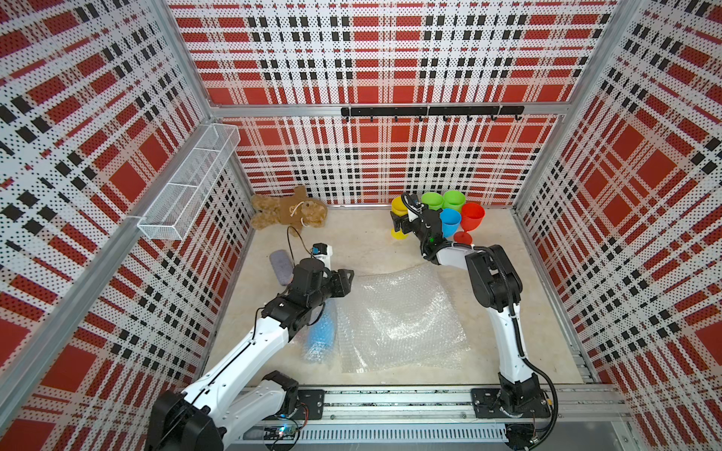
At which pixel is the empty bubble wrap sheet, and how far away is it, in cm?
(405, 319), 86.9 cm
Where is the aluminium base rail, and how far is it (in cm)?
(335, 413), 74.3 cm
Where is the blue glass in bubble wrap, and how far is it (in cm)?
(320, 337), 78.7 cm
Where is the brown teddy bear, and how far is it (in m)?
(296, 211), 1.114 m
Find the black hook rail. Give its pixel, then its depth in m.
(445, 111), 0.900 m
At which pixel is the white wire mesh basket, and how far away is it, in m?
(166, 215), 0.697 m
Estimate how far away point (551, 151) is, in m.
1.014
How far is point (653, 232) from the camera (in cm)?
66.5
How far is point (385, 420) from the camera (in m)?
0.737
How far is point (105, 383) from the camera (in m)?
0.575
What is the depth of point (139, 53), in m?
0.665
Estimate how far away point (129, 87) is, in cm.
63.5
